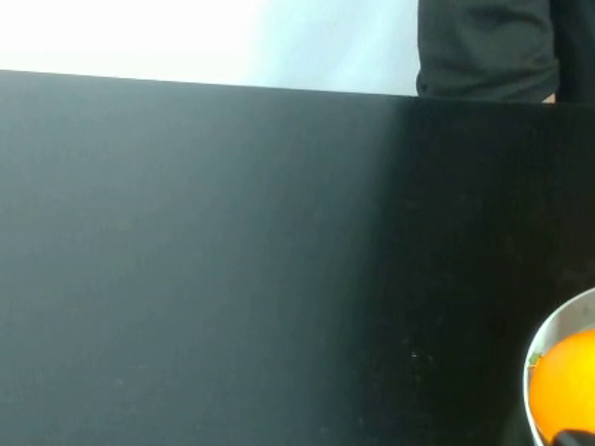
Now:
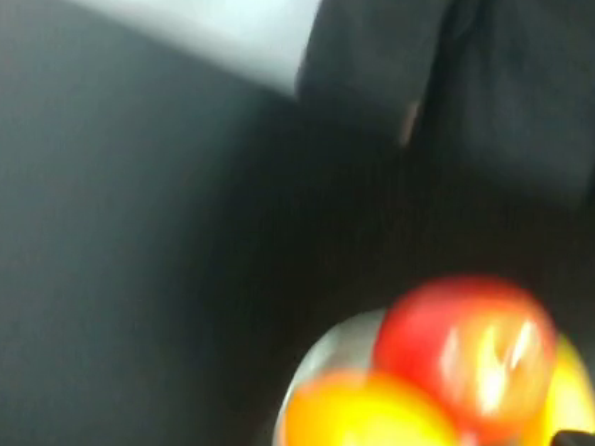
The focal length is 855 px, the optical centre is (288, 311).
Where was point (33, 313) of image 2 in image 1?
[213, 368]
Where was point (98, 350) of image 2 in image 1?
[288, 387]
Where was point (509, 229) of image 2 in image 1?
out of view
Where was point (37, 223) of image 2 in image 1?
[198, 290]
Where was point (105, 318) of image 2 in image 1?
[287, 357]
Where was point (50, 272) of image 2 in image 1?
[221, 329]
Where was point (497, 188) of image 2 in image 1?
out of view
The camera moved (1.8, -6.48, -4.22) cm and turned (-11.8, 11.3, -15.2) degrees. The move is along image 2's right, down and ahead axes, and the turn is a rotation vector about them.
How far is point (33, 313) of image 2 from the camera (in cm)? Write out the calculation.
Match in image 1: (213, 368)
Lens distortion: small
Without the rotation = (213, 368) rotated by (11.8, -11.3, 15.2) degrees = (48, 145)
Shift in y = 145 − 313 = -168 px
Pixels from centre = 145 − 311 = -166 px
Depth = (focal length × move down − pixels from centre × move ahead) ÷ shift = (855 × (-6.48) − (-166) × (-4.22)) ÷ (-168) = (-5540.4 − 700.52) ÷ (-168) = -6240.92 ÷ (-168) = 37.1 cm
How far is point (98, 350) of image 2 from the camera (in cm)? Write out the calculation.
Match in image 1: (288, 387)
Lens distortion: small
Without the rotation = (288, 387) rotated by (11.8, -11.3, 15.2) degrees = (121, 186)
Shift in y = 186 − 350 = -164 px
Pixels from centre = 186 − 311 = -125 px
Depth = (focal length × move down − pixels from centre × move ahead) ÷ shift = (855 × (-6.48) − (-125) × (-4.22)) ÷ (-164) = (-5540.4 − 527.5) ÷ (-164) = -6067.9 ÷ (-164) = 37.0 cm
